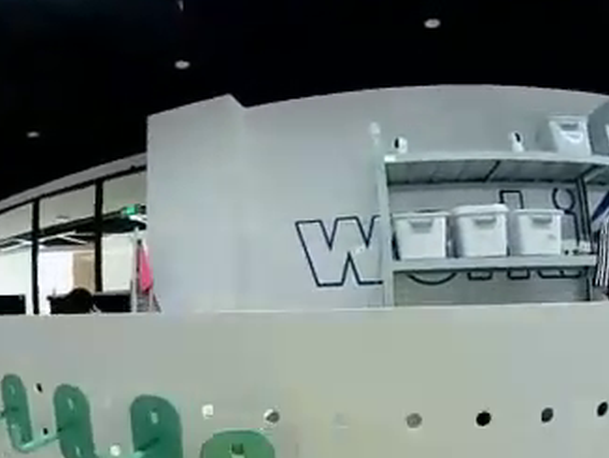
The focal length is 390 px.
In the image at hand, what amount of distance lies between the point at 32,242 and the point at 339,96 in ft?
11.989

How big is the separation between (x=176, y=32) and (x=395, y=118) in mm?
1563

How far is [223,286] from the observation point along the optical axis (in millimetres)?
2582

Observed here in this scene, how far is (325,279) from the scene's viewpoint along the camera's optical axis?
2630mm

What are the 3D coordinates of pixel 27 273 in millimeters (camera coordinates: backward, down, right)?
(-3773, 403, -3203)

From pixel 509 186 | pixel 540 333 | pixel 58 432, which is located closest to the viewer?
pixel 540 333

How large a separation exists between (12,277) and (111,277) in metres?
1.639

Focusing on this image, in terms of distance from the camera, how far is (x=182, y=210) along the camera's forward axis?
8.954 feet

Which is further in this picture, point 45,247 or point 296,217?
point 45,247

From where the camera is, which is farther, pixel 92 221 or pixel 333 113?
pixel 92 221

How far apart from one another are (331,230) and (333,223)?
53 millimetres

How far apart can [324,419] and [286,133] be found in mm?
2838

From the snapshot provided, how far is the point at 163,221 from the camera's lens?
2738mm

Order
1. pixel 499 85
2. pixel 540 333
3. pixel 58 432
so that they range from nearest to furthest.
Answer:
1. pixel 540 333
2. pixel 58 432
3. pixel 499 85

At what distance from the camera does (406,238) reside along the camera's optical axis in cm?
202.1

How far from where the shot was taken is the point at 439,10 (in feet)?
6.732

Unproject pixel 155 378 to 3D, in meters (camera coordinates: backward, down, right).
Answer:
(-0.145, 0.061, -0.060)

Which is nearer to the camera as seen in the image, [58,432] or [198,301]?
[58,432]

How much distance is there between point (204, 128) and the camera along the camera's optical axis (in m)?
2.839

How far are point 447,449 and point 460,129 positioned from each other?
278.4cm

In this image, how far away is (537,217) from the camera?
1866 mm

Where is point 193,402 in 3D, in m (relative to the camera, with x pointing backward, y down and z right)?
(-0.140, 0.068, -0.043)

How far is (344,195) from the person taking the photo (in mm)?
2690
